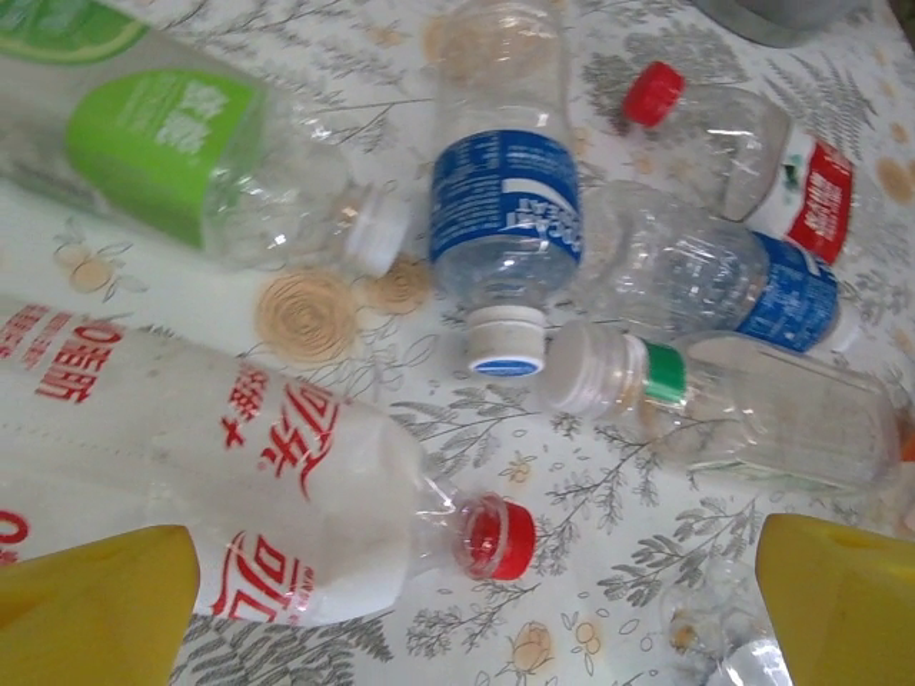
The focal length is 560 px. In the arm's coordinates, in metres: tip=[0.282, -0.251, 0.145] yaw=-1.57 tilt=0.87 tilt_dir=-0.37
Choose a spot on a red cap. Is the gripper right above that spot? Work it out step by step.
Red cap: at (509, 539)
Spot straight below the gripper: (357, 544)
Error right in the image: about 0.057 m
Error up in the image: about 0.001 m
Image right, in the arm's axes = (cos(yaw), sin(yaw)) = (cos(-1.57), sin(-1.57)) = (0.001, -1.000)
Image up, in the arm's axes = (-sin(yaw), cos(yaw)) = (1.000, 0.001)
Move = error right * image right + error up * image up = 0.057 * (0.001, -1.000) + 0.001 * (1.000, 0.001) = (0.001, -0.057) m
New position = tip + move = (0.282, -0.251) + (0.001, -0.057) = (0.283, -0.308) m
Length of the move = sqrt(0.001^2 + (-0.057)^2) = 0.057 m
Lined up (within 0.02 m)? 0.057 >= 0.02, so no
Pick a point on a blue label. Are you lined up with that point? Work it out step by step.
Blue label: at (505, 202)
Spot straight below the gripper: (357, 544)
Error right in the image: about 0.042 m
Error up in the image: about 0.118 m
Image right, in the arm's axes = (cos(yaw), sin(yaw)) = (cos(-1.57), sin(-1.57)) = (0.001, -1.000)
Image up, in the arm's axes = (-sin(yaw), cos(yaw)) = (1.000, 0.001)
Move = error right * image right + error up * image up = 0.042 * (0.001, -1.000) + 0.118 * (1.000, 0.001) = (0.118, -0.042) m
New position = tip + move = (0.282, -0.251) + (0.118, -0.042) = (0.400, -0.293) m
Length of the move = sqrt(0.118^2 + (-0.042)^2) = 0.125 m
Lined up (within 0.02 m)? 0.125 >= 0.02, so no
